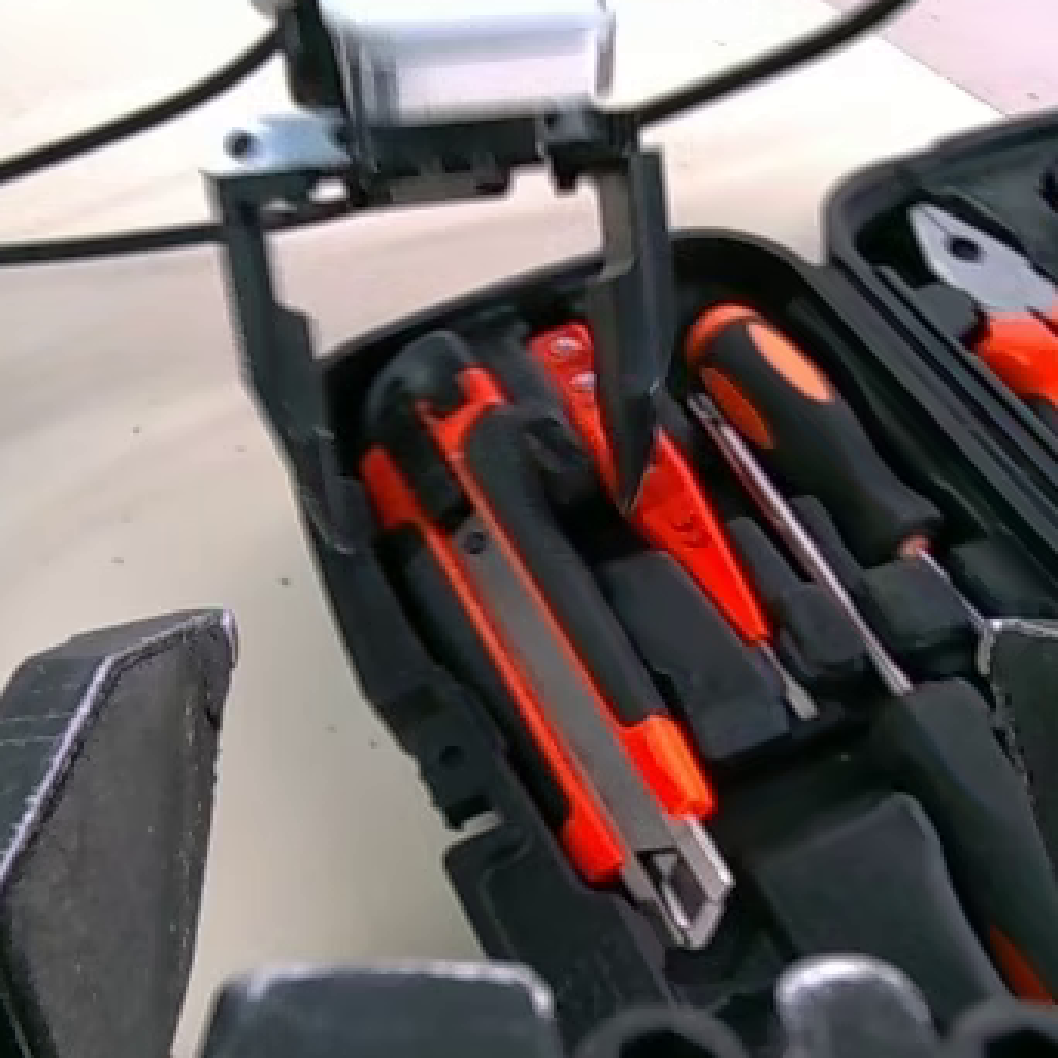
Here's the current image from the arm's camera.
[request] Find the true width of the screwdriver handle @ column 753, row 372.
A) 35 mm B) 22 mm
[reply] B
